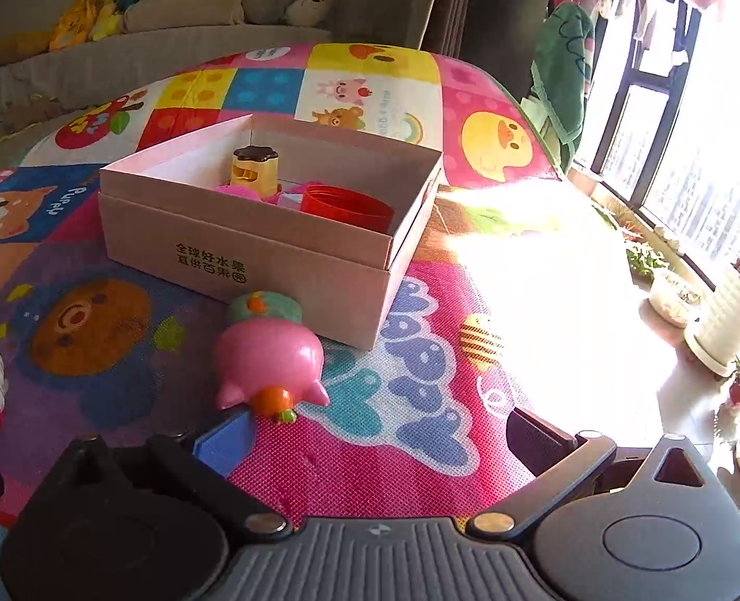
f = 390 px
* **viewer distance to the spot at pixel 565,343 (cm):** 24.5
* **viewer distance to the spot at pixel 299,502 (cm):** 13.5
* **viewer distance to the spot at pixel 526,188 (cm):** 49.8
* **viewer distance to the spot at pixel 676,145 (cm):** 179.9
* **viewer distance to the spot at pixel 408,106 (cm):** 49.5
* **viewer distance to the spot at pixel 111,61 (cm):** 95.2
* **distance from camera to the spot at pixel 560,144 (cm):** 133.2
